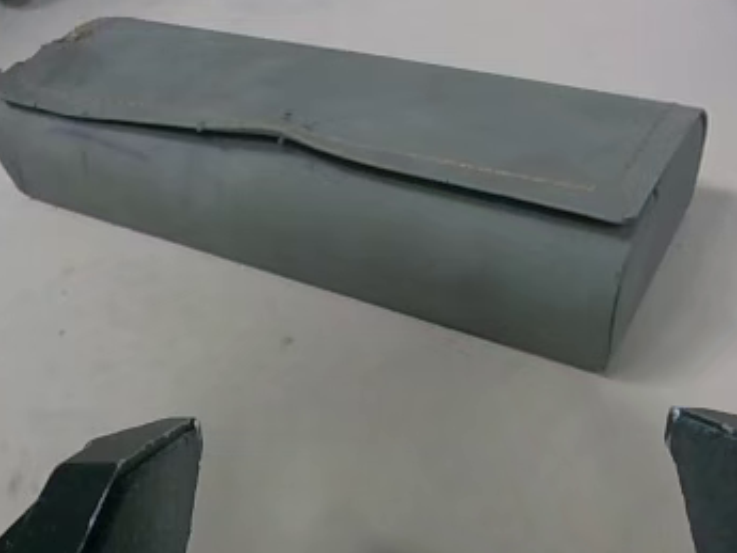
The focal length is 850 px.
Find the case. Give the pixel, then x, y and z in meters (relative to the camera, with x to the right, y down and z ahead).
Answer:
(349, 176), at (-0.004, -0.018, 0.156)

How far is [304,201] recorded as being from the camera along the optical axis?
0.531 ft

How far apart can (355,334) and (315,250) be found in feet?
0.061

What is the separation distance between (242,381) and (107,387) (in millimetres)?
27

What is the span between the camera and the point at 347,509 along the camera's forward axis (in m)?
0.132

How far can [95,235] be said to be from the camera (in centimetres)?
19.8

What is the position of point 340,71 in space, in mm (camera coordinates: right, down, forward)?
(-6, -43, 184)

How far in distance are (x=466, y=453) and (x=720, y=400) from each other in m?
0.044

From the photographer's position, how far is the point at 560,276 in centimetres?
13.9

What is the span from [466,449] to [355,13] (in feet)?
0.575

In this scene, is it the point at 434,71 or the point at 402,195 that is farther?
the point at 434,71

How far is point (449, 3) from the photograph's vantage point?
27.1 centimetres

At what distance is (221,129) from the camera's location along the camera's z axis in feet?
0.543

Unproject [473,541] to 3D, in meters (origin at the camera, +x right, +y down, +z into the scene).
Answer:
(0.016, 0.040, 0.125)

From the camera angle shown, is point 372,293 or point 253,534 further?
point 372,293

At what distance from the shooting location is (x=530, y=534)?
12.5cm

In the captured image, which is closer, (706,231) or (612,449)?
(612,449)

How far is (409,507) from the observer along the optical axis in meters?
0.131
